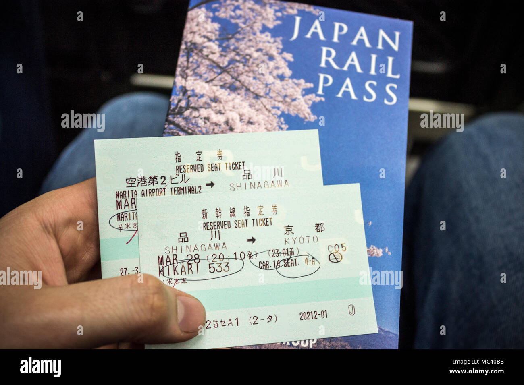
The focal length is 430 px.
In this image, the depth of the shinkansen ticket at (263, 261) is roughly 6.2 inches.
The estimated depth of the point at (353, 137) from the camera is 6.9 inches.
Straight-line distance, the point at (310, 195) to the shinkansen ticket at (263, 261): 1.2 inches.
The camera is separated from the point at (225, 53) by 7.0 inches.
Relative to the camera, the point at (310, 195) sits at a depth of 6.3 inches.
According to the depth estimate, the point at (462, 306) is 7.9 inches from the camera.
